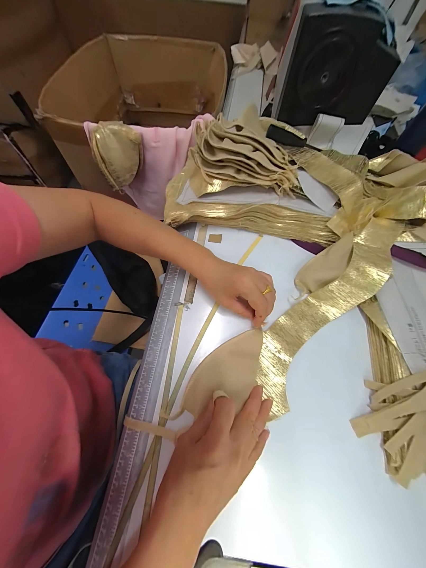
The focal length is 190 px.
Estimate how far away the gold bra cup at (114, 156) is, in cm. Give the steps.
Opposite edges: (114, 121), (115, 190)
Actual size ~ 19.3 cm
Size in the image = sqrt((115 - 114)**2 + (190 - 121)**2) = 69 px
Depth = focal length * actual size / size in the image = 190 * 19.3 / 69 = 53.1 cm
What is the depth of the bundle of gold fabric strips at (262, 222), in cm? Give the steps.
Opposite edges: (165, 214), (337, 236)
Actual size ~ 32.8 cm
Size in the image = sqrt((337 - 165)**2 + (236 - 214)**2) = 173 px
Depth = focal length * actual size / size in the image = 190 * 32.8 / 173 = 36.0 cm
